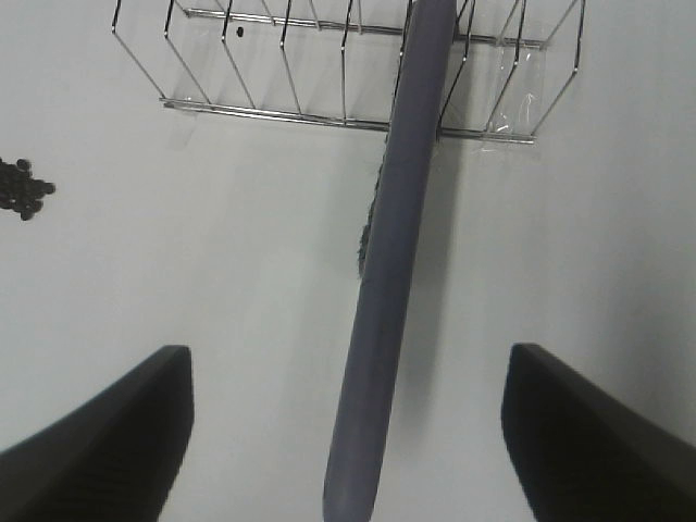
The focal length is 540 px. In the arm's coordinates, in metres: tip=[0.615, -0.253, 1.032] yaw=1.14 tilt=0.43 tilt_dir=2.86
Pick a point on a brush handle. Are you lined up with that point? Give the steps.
Brush handle: at (353, 468)
Spot straight below the gripper: (362, 318)
Gap right in the image: about -0.004 m
Gap up in the image: about -0.075 m
Image right, in the arm's axes = (cos(yaw), sin(yaw)) = (cos(1.14), sin(1.14)) = (0.418, 0.909)
Image up, in the arm's axes = (-sin(yaw), cos(yaw)) = (-0.909, 0.418)
Move = gap right * image right + gap up * image up = -0.004 * (0.418, 0.909) + (-0.075) * (-0.909, 0.418) = (0.067, -0.035) m
New position = tip + move = (0.615, -0.253) + (0.067, -0.035) = (0.682, -0.288) m
Length of the move = sqrt(0.067^2 + (-0.035)^2) = 0.076 m
Lined up (within 0.02 m)? 0.076 >= 0.02, so no
